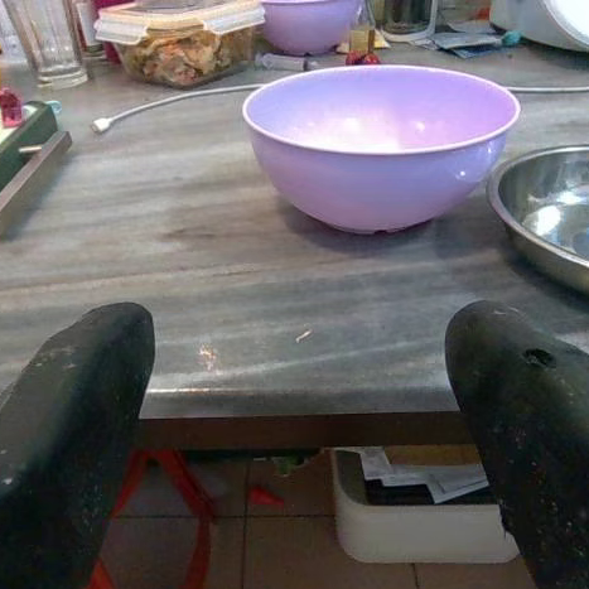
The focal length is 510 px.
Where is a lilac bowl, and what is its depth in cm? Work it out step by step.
Position in the image: (394, 173)
Opposite edges: (254, 149), (502, 149)
Size in pixels = 502 - 254 = 248 px
Physical size ≈ 11.8 cm
Distance from the camera = focal length · physical size / size in pixels = 510 · 11.8 / 248 = 24.3 cm
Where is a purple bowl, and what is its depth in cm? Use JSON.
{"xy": [298, 25], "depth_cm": 57.9}
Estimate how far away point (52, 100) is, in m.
0.538
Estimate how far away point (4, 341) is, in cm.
23.4
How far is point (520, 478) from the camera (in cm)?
7.4
